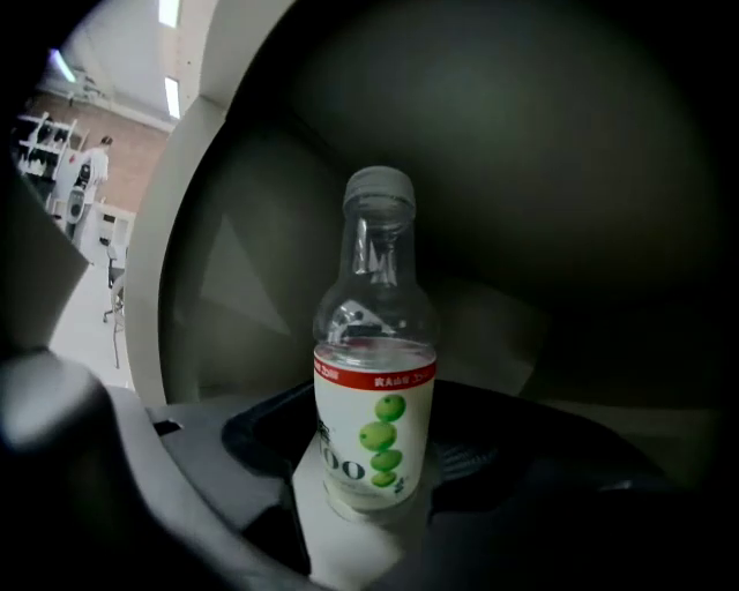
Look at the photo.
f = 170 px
How far from the camera would you say the point at (379, 221) is? Round it. -> Depth: 9 centimetres.
Taking 10 centimetres as the threshold, is the bottle seen at (375, 382) beyond it from the camera? Answer yes or no. -> no
Distance between the point at (379, 221) and the point at (353, 381) please
Round it. -> Straight line: 8 centimetres.
Would the point at (510, 387) be farther from the viewpoint than the point at (367, 382)? Answer yes or no. -> yes
distance from the bottle seen at (375, 382) to the point at (221, 383)? Round it. -> About 14 centimetres apart.
please estimate depth for the point at (524, 382)
Round it. -> That's 21 centimetres.
